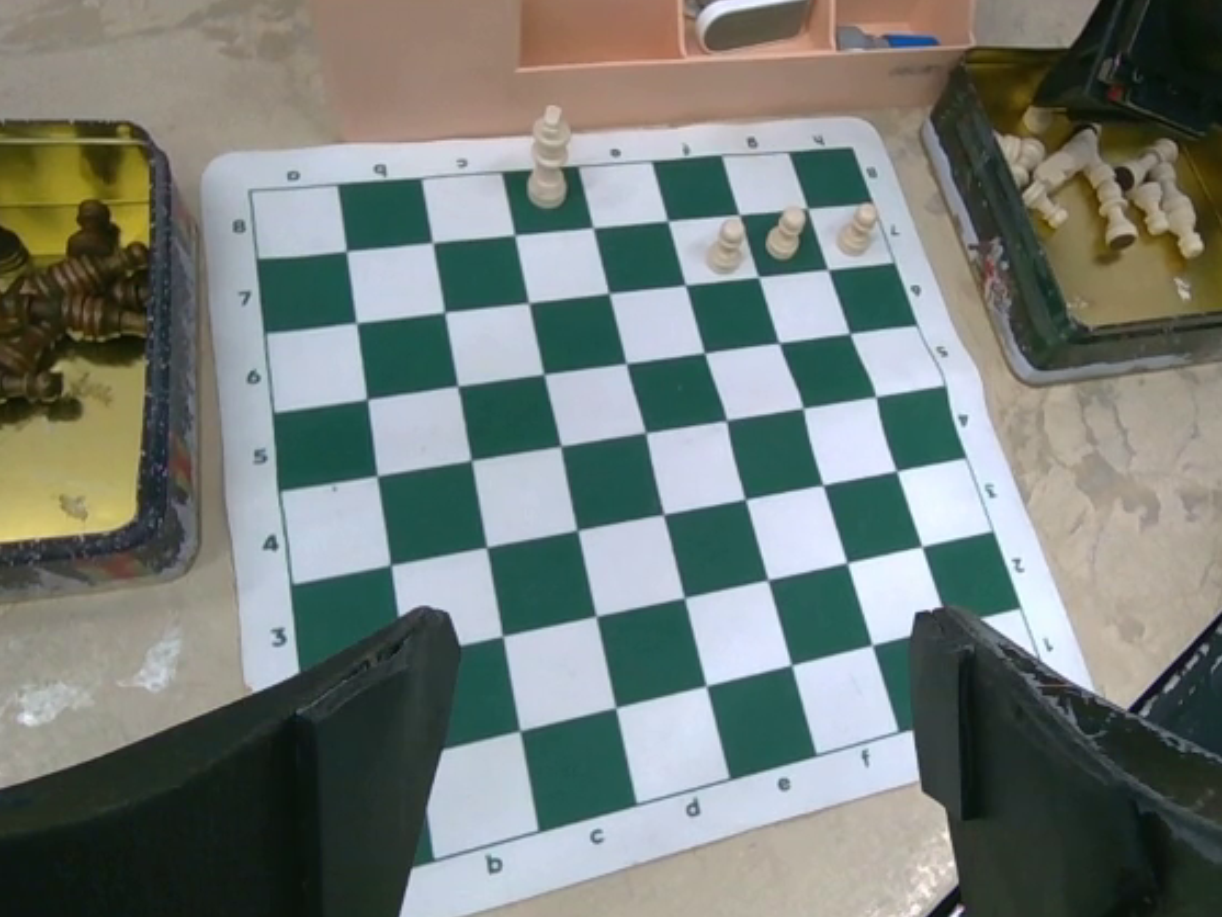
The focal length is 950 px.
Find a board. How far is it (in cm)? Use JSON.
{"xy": [624, 450], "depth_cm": 40.7}
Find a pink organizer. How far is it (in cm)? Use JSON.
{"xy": [455, 44], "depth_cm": 40.0}
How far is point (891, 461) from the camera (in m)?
0.435
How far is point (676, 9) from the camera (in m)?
0.445
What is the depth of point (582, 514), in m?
0.391
